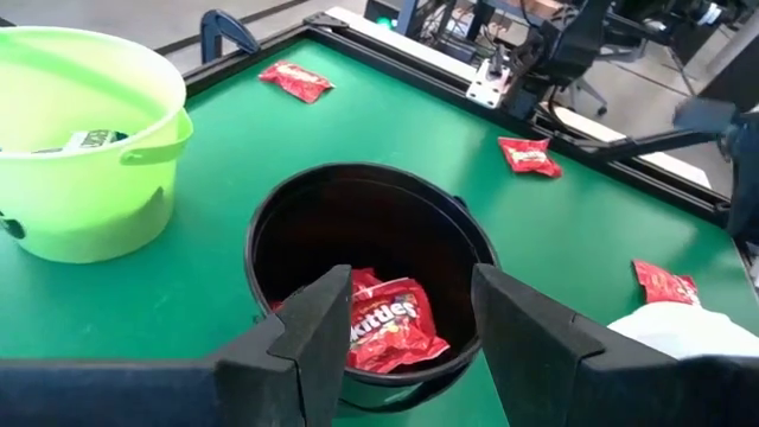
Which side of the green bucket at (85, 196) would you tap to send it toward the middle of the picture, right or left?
left

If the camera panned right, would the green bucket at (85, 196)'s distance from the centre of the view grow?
yes

